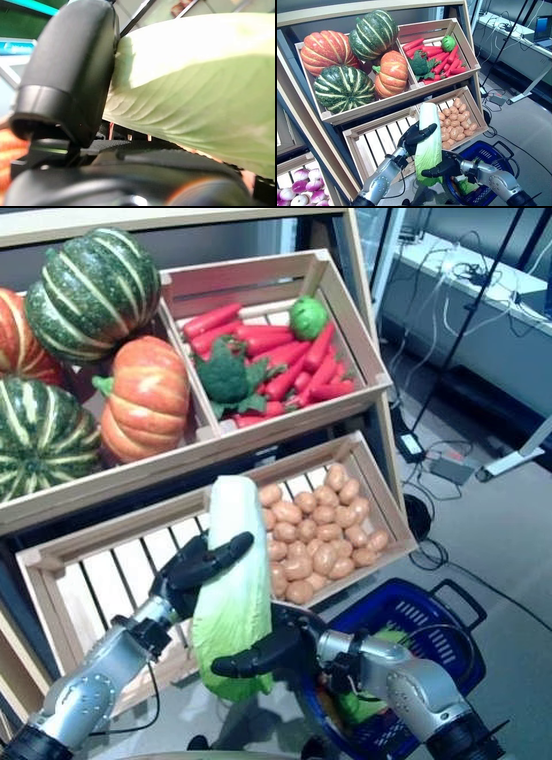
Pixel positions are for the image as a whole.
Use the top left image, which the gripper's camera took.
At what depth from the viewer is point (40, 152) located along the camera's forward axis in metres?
0.049

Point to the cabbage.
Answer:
(192,98)
